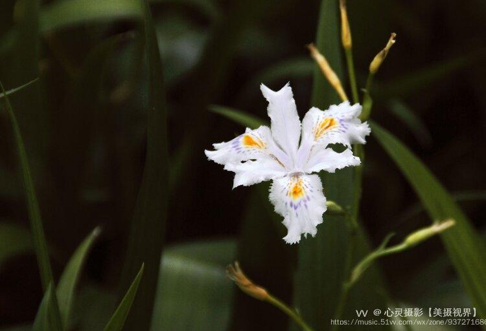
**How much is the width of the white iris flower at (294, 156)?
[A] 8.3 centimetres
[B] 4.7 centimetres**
B

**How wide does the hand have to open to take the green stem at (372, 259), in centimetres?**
0.3 centimetres

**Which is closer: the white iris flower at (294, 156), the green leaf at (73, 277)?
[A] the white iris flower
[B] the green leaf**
A

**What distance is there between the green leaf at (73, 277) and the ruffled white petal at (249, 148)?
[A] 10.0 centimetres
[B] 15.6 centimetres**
A

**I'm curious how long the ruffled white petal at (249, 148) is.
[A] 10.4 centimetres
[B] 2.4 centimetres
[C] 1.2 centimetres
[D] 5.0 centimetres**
B

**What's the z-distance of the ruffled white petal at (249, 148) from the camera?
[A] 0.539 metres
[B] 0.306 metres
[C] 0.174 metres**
B

